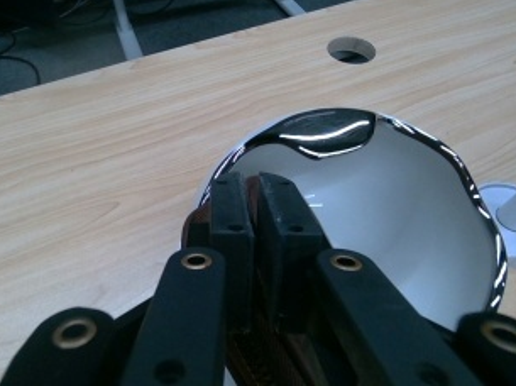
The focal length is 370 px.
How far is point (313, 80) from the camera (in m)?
0.360
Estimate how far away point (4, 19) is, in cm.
166.8
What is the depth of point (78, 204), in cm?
28.0
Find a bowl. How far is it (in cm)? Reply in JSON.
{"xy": [386, 185], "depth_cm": 19.4}
